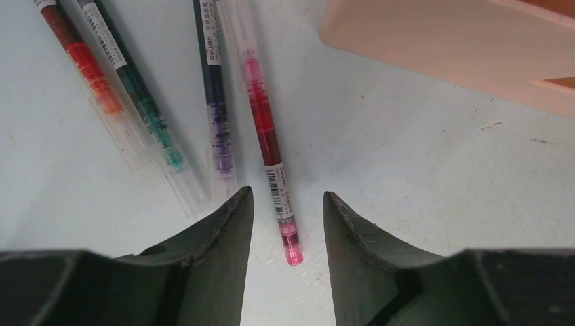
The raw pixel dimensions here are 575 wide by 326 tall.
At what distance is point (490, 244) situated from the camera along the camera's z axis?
174 mm

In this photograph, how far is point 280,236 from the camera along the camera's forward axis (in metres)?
0.168

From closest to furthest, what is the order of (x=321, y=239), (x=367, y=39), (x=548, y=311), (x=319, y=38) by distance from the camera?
(x=548, y=311) → (x=367, y=39) → (x=319, y=38) → (x=321, y=239)

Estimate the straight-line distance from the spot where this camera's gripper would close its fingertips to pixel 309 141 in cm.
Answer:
3.3

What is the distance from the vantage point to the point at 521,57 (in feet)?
0.300

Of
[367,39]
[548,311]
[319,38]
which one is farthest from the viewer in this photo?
[319,38]

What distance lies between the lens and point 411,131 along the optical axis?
6.23 inches

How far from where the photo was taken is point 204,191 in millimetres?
160

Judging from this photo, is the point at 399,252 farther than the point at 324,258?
No

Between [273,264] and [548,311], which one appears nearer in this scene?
[548,311]

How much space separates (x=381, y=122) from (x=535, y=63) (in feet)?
0.232

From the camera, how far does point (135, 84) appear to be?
14.0 cm

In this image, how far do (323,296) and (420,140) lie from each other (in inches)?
4.27

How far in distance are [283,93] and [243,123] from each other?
0.026 m

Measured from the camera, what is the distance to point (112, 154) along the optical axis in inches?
6.08

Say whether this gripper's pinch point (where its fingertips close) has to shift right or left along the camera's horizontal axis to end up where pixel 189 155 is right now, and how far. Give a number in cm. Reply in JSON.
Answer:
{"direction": "left", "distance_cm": 5.2}

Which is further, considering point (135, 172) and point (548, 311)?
point (135, 172)

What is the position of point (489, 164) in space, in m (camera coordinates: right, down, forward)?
(0.114, 0.000, 0.164)

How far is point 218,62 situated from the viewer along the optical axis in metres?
0.141

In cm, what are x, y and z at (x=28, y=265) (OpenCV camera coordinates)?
(-3.1, 1.2, 3.4)

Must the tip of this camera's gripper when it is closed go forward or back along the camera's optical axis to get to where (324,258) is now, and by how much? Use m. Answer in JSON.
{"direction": "forward", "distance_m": 0.023}

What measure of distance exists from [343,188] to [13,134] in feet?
0.581

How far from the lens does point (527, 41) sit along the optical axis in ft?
0.260

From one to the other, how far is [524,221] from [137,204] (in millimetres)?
225

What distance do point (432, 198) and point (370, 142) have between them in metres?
0.050

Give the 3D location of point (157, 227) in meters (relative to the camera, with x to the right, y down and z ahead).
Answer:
(-0.074, 0.036, 0.164)

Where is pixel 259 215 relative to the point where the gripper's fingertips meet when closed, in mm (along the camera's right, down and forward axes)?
(-15, 11, 16)
